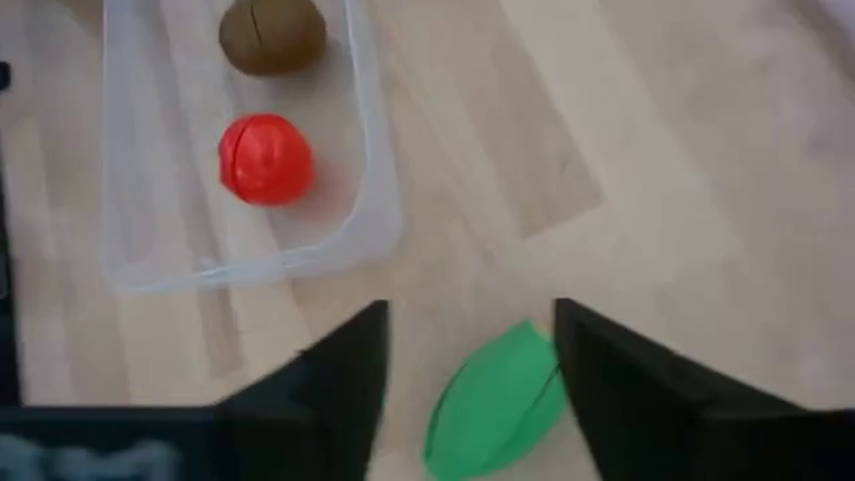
Query: What lateral and vertical jog brings the TCP onto the line toward the glossy red tomato at x=265, y=152? (Unit: centimetres) Answer in JSON. Positive means right and up.
Result: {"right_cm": -9.9, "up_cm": 1.9}
Query: What lateral and vertical jog brings the TCP onto the line toward the brown kiwi at x=271, y=28? (Unit: centimetres) Answer in JSON. Count right and up as positive.
Result: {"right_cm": -10.6, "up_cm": 8.5}
Query: Robot self-check: advance 6cm in gripper direction; still short of the glossy red tomato at x=265, y=152? Answer in JSON.
Result: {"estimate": true}
Query: Would the hand remain short of the brown kiwi at x=271, y=28 following a 40cm forward move along its axis? Answer in JSON.
Result: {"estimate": false}
